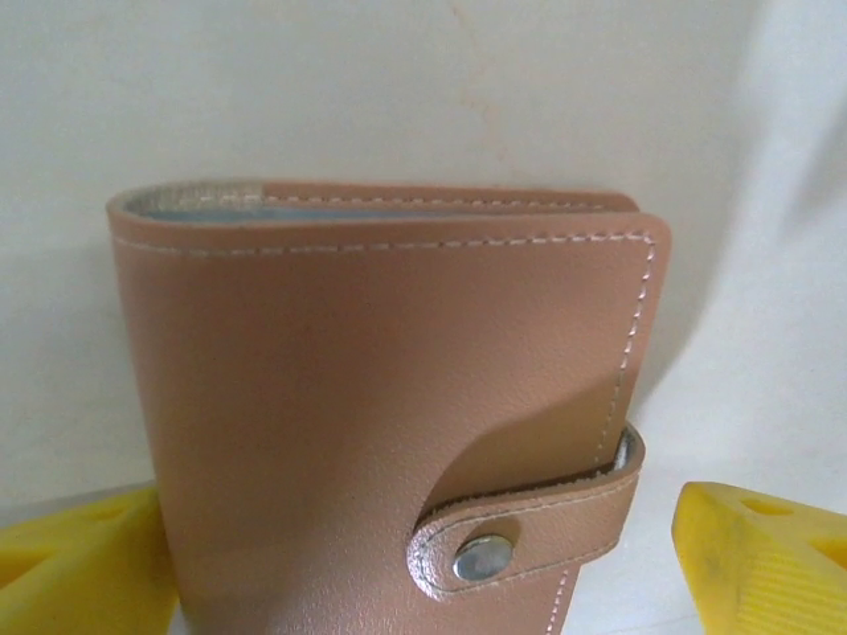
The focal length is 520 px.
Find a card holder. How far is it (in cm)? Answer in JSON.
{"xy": [384, 397], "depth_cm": 7.0}
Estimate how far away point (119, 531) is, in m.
0.075
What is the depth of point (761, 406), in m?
0.114
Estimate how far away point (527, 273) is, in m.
0.069
